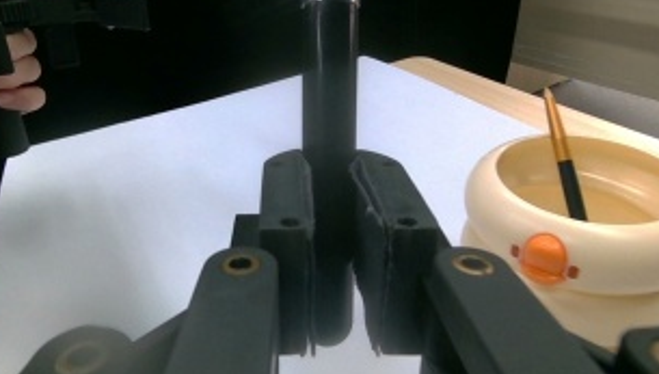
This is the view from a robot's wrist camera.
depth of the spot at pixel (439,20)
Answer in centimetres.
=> Depth: 152 cm.
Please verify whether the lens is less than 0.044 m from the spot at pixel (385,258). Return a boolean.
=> false
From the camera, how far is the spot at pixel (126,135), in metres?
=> 0.54 m, roughly.
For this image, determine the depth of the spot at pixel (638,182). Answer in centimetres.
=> 25 cm.
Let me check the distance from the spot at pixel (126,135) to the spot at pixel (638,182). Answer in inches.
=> Somewhere around 19 in.
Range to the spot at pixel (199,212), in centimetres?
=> Close to 39 cm.
